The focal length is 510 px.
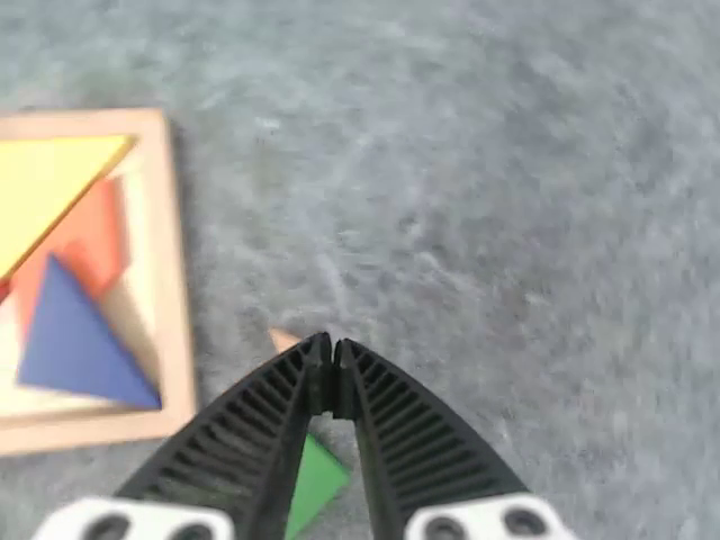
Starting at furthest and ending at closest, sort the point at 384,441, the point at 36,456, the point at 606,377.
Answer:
the point at 606,377, the point at 36,456, the point at 384,441

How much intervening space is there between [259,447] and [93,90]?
0.168m

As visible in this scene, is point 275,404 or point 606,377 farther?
point 606,377

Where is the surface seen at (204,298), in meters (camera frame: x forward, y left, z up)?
(0.198, 0.065, -0.011)

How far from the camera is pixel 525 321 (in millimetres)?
217

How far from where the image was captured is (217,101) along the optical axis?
0.660ft

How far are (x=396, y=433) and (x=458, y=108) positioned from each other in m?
0.158

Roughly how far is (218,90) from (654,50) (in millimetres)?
193

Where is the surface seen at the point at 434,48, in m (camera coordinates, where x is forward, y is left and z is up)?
(0.214, -0.027, 0.093)

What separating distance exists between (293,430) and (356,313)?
0.343 ft

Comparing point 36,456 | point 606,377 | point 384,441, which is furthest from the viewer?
point 606,377

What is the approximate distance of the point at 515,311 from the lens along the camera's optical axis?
216mm

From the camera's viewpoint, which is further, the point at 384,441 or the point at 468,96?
the point at 468,96

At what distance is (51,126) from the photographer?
190 mm

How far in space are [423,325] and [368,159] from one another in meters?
0.073

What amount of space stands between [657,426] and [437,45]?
19.2 centimetres

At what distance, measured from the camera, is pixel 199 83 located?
0.658ft

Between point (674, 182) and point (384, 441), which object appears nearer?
point (384, 441)

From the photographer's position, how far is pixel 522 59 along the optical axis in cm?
22.0

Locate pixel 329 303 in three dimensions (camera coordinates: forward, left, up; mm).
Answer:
(205, 16, -13)

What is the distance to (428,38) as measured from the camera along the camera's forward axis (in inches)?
8.42

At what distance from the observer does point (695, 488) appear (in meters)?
0.229

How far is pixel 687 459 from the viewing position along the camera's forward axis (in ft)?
0.749
